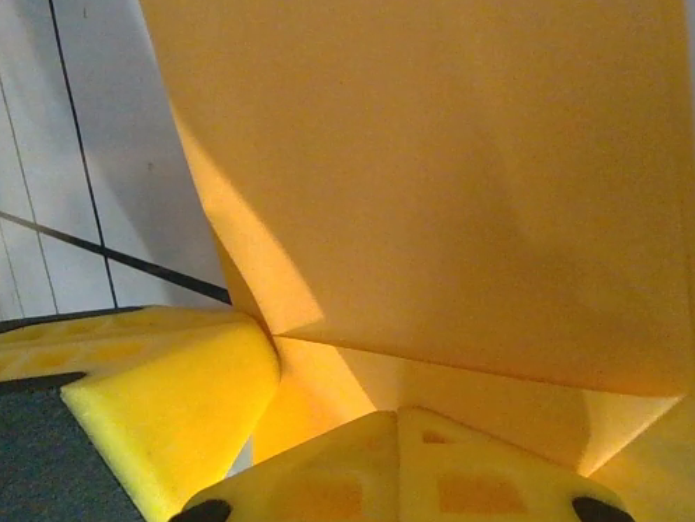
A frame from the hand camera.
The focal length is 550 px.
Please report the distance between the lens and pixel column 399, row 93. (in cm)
7.6
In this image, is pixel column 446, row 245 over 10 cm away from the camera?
no
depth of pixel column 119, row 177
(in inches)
6.8
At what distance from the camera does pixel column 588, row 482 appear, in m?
0.065
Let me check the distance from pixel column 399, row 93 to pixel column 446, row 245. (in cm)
2.2
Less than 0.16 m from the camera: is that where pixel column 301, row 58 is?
yes
